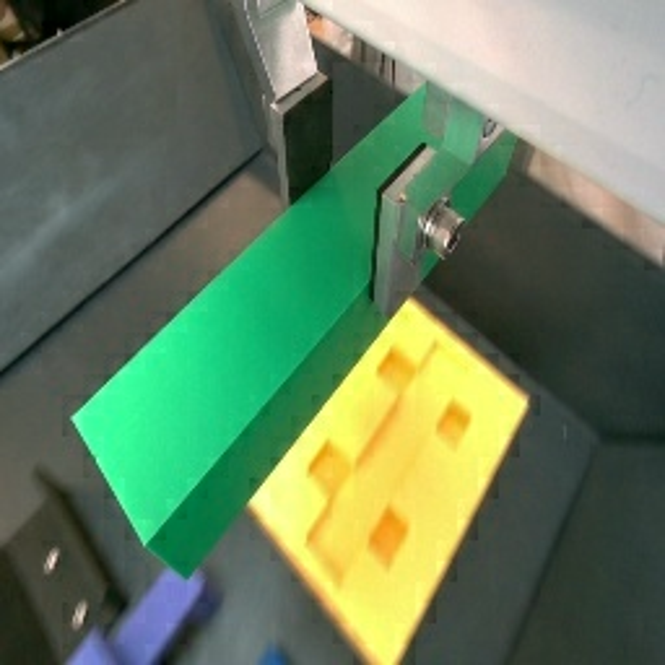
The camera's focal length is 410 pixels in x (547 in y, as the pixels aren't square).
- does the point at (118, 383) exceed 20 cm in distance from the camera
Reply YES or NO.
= NO
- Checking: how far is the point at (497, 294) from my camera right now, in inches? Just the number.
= 17.2
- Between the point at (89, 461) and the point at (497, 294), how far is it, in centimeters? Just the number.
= 45.5
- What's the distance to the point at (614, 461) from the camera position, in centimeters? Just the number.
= 40.2
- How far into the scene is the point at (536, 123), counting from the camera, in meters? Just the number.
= 0.065
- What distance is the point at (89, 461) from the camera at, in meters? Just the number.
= 0.424
